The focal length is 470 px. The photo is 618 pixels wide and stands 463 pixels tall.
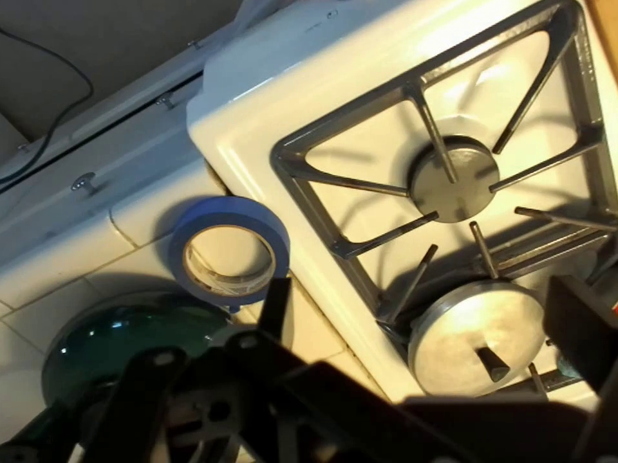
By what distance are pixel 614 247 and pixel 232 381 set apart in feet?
1.497

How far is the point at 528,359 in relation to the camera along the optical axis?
51.1cm

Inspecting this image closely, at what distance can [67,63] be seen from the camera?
3.850 ft

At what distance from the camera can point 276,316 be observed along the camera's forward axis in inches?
5.05

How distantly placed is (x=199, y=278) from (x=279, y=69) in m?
0.201

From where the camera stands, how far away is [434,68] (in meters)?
0.354

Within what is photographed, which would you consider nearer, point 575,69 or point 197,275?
point 575,69

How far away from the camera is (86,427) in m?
0.421

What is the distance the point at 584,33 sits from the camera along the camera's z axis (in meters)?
0.348

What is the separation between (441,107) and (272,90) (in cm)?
14.2

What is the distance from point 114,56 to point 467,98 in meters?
1.131

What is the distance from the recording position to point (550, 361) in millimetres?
583

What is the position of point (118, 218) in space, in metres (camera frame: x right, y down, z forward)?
(-0.170, -0.011, 0.434)

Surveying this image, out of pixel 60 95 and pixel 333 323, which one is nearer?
pixel 333 323

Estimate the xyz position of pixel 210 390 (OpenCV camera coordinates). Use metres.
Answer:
(-0.023, 0.037, 0.112)

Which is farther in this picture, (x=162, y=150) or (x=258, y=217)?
(x=162, y=150)

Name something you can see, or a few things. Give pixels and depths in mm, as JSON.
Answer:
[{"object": "silver lid", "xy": [472, 341], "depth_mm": 478}, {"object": "dark green kettle", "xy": [131, 334], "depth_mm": 416}]

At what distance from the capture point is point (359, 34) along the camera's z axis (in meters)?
0.340
